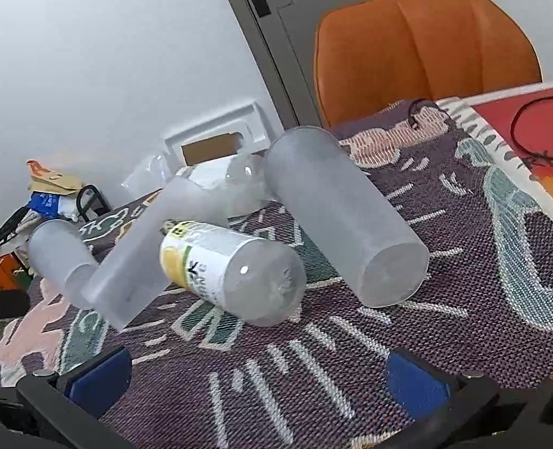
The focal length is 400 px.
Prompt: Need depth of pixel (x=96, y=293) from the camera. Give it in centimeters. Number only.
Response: 34

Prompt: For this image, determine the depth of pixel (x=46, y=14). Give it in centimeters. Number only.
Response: 147

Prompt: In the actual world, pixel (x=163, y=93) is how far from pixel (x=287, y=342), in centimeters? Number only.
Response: 168

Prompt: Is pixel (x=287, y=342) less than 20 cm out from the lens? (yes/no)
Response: No.

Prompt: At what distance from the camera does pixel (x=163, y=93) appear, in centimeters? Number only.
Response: 172

